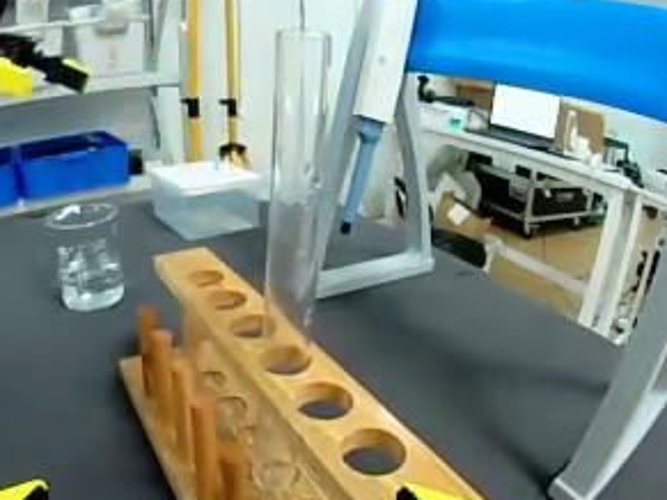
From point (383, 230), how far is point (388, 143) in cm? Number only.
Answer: 244.3
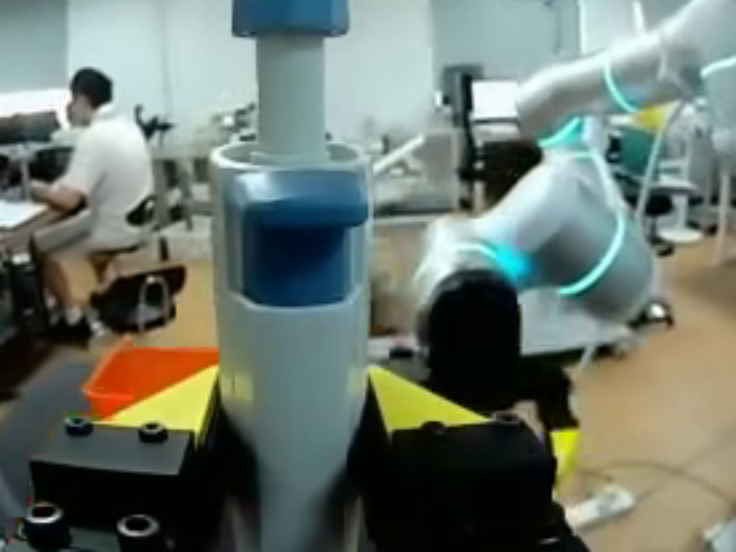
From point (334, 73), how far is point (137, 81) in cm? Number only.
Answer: 197.2
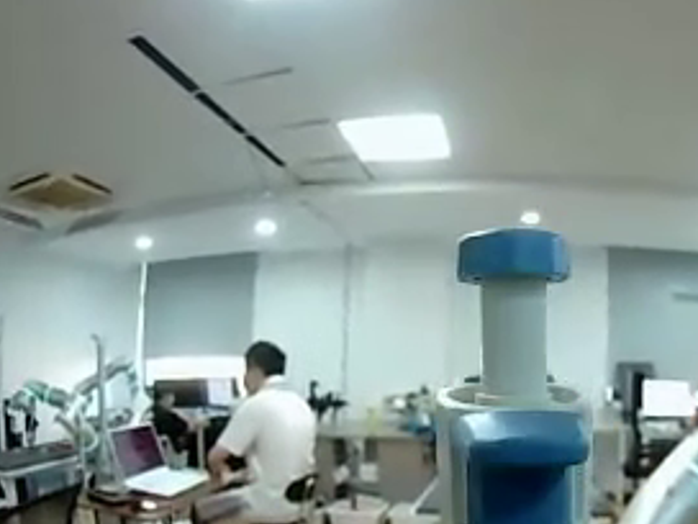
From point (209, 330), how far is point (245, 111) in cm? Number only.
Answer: 320.4
